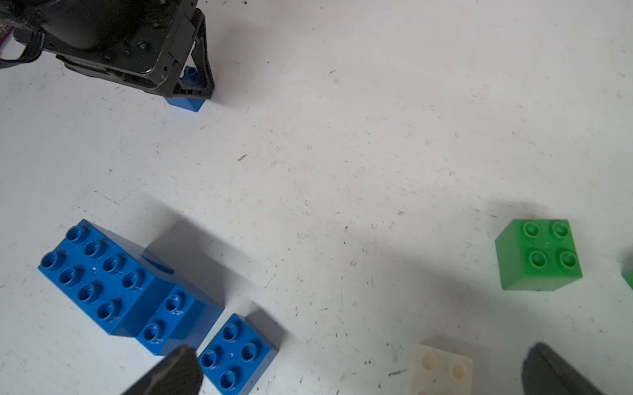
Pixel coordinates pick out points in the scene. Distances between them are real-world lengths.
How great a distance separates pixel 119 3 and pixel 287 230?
166 mm

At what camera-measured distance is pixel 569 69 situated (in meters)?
0.26

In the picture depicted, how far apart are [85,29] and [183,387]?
195 mm

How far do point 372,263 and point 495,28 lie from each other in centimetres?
24.7

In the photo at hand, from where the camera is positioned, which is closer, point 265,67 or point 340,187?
point 340,187

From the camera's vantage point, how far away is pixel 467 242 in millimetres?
221

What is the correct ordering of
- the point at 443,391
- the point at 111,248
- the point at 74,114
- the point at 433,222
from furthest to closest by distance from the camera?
1. the point at 74,114
2. the point at 433,222
3. the point at 111,248
4. the point at 443,391

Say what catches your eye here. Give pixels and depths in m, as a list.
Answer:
- blue build (108, 279): 0.198 m

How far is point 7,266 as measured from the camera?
0.930ft

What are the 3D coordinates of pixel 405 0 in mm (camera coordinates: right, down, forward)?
(96, -196, 330)

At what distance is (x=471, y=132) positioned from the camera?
9.97 inches

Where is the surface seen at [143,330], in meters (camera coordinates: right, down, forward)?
(-0.091, 0.066, 0.199)

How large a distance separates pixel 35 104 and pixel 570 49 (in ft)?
1.68

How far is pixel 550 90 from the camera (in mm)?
255

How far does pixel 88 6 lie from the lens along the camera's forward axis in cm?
19.2

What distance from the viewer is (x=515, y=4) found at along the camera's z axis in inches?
11.84

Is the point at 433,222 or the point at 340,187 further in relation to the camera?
the point at 340,187

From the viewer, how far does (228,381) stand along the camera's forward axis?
20.0cm
